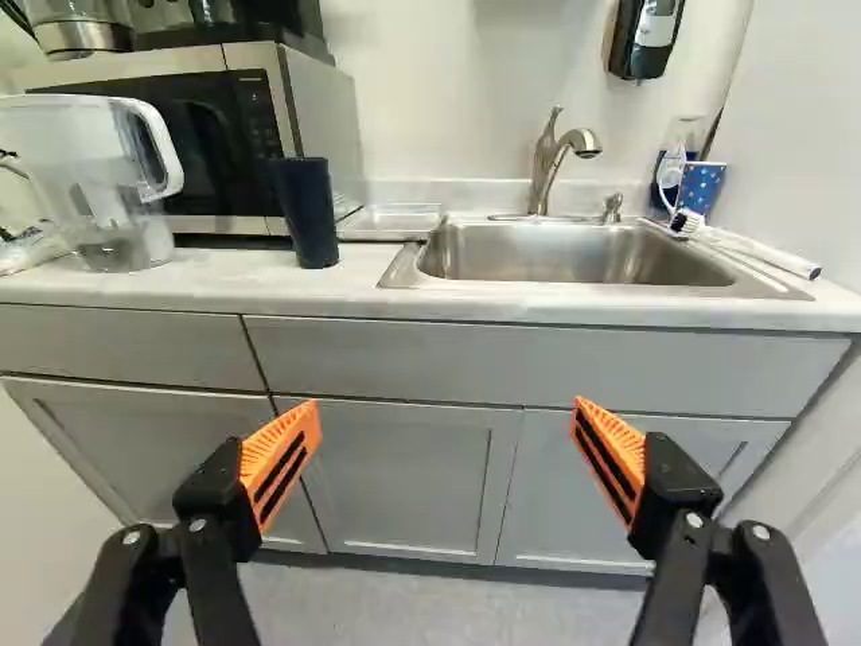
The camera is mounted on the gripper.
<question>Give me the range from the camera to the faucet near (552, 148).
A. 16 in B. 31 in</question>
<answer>B</answer>
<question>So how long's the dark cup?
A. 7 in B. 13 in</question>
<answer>A</answer>
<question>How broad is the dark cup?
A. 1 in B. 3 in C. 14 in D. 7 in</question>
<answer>B</answer>
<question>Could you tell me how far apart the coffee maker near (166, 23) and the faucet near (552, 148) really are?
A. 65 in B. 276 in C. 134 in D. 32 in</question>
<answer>D</answer>
